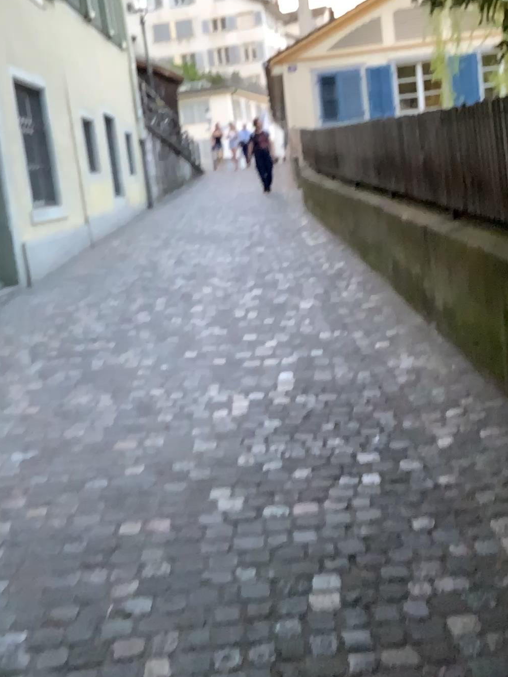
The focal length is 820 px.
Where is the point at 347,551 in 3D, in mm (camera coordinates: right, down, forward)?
(317, 716, 2806)

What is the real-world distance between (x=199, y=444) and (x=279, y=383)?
87 centimetres

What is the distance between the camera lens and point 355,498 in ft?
10.5

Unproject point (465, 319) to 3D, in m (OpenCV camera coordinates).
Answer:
(1.14, -0.10, 4.36)

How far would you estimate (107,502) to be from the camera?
334cm

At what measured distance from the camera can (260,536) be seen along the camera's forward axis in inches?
117

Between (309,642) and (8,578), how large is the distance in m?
1.09

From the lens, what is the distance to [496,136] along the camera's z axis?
3.68 meters

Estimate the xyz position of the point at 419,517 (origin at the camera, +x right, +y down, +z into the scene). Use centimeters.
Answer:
(60, 65, 299)

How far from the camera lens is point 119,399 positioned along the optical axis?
4.57 meters

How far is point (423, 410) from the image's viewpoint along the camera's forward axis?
399cm

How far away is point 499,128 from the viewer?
142 inches

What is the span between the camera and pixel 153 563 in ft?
9.35

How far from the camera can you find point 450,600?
248 cm
